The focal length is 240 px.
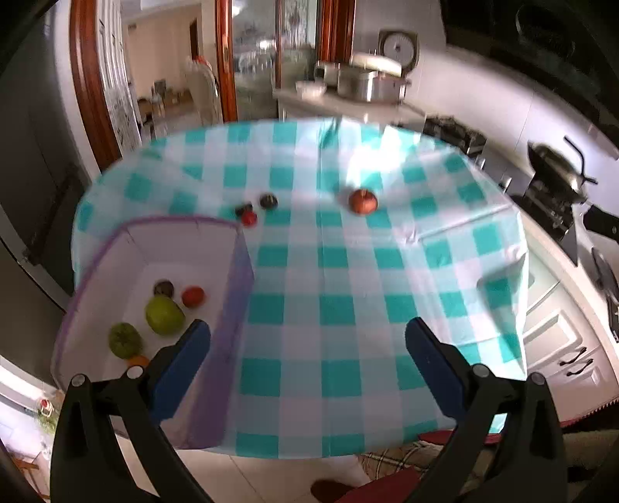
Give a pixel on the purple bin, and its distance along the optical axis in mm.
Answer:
[232, 309], 285 mm

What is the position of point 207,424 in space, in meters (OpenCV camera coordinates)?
(-0.112, 0.188, 0.196)

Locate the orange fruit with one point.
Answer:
(138, 361)

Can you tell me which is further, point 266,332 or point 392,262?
point 392,262

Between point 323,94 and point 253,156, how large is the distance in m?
0.789

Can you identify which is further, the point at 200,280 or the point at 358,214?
the point at 358,214

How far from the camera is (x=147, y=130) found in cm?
315.2

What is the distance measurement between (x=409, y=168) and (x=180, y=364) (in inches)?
24.76

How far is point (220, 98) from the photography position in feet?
3.623

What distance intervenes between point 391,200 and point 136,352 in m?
0.604

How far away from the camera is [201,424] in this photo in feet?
0.600

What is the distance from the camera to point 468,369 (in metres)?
0.064

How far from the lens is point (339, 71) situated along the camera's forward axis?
88.7cm

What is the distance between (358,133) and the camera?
0.535 m

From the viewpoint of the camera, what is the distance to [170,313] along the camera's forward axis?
12.08 inches

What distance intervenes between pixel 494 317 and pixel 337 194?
46.0 cm

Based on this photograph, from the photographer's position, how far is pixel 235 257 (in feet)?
0.971

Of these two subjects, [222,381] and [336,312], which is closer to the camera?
[222,381]

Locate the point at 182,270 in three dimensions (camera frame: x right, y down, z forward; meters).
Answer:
(-0.244, 0.030, 0.413)
